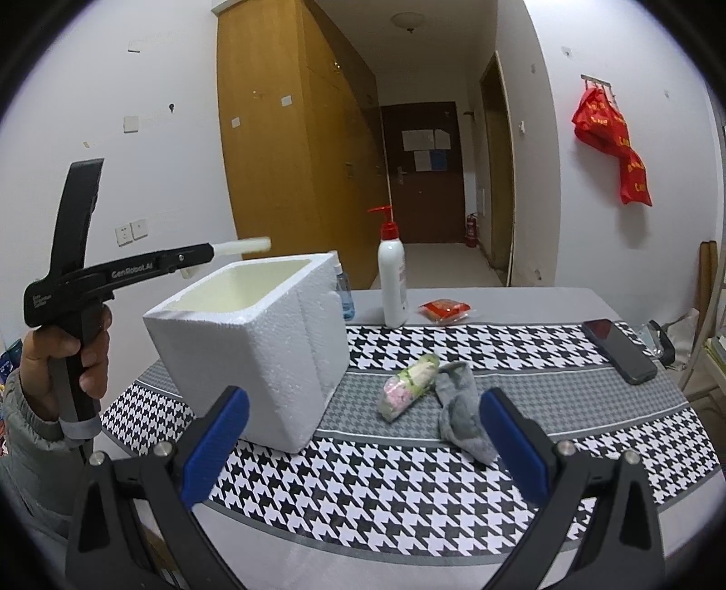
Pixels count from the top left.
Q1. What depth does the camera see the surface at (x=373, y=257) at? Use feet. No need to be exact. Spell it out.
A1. Nine feet

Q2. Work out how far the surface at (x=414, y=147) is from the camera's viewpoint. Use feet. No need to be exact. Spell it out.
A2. Eleven feet

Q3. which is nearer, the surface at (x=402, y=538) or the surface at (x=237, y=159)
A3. The surface at (x=402, y=538)

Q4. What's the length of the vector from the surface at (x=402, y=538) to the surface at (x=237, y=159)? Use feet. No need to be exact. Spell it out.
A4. Six feet

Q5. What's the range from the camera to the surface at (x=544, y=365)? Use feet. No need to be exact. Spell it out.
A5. One foot

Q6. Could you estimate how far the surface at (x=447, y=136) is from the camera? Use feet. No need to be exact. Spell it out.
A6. Ten feet

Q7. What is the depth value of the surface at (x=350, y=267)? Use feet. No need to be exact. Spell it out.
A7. Seven feet

